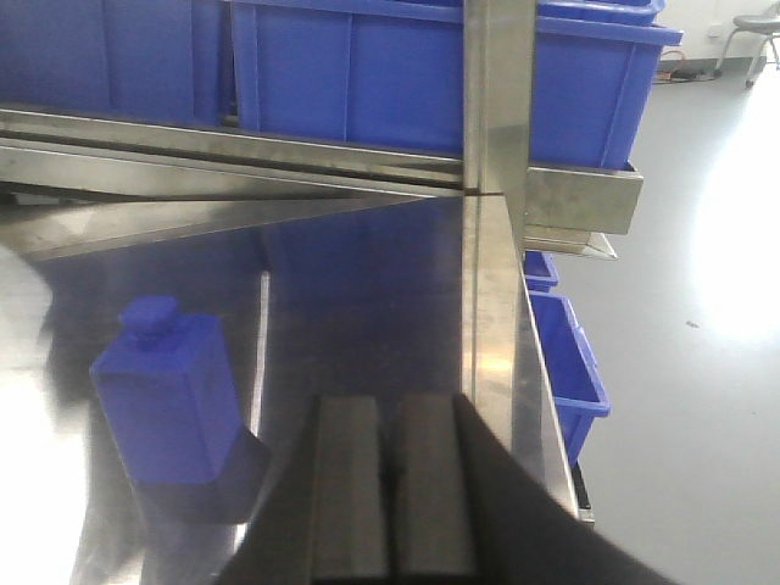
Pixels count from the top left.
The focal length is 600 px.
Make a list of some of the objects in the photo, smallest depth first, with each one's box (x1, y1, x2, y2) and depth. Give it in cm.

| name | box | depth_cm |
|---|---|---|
| blue plastic bottle | [90, 296, 243, 484] | 27.8 |
| blue plastic bin | [232, 0, 681, 169] | 67.5 |
| blue plastic bin | [0, 0, 228, 124] | 72.2 |
| blue plastic bin | [530, 292, 611, 464] | 104.6 |

